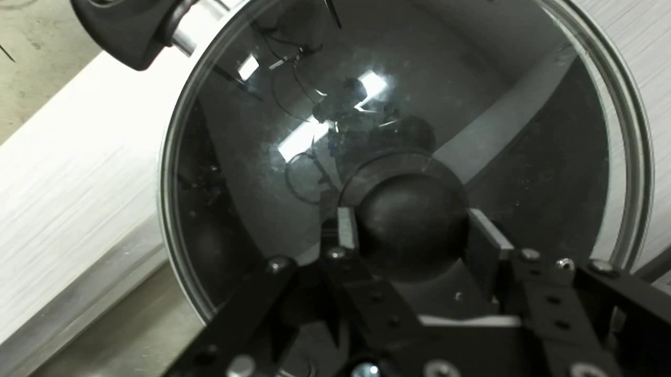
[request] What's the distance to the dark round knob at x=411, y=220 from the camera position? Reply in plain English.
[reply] I'd say 153 mm.
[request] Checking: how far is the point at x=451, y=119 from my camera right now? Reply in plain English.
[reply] I'd say 195 mm.
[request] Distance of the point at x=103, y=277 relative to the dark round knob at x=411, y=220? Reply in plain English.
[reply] I'd say 268 mm.
